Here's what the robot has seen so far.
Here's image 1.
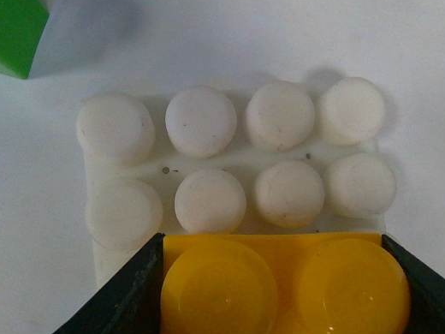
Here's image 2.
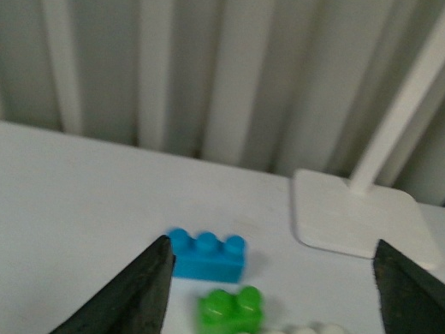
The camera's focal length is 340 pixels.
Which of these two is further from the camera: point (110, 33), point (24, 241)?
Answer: point (110, 33)
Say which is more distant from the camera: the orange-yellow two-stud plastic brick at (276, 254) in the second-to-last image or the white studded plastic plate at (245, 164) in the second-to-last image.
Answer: the white studded plastic plate
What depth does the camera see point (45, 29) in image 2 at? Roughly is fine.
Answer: approximately 528 mm
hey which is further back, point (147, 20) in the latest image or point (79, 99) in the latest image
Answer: point (79, 99) in the latest image
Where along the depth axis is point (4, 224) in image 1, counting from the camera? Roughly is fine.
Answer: approximately 137 mm
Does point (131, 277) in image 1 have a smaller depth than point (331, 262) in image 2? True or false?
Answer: true
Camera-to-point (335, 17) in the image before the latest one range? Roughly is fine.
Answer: approximately 177 mm
